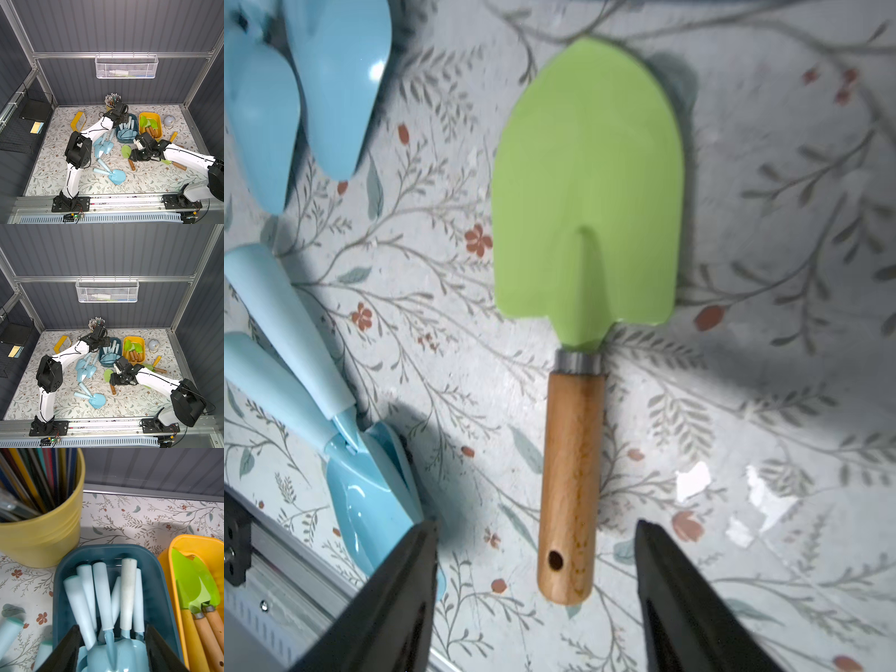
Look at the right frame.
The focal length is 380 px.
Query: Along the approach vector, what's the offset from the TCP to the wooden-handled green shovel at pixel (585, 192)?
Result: approx. 9.2 cm
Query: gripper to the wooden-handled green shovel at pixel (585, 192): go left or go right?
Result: right
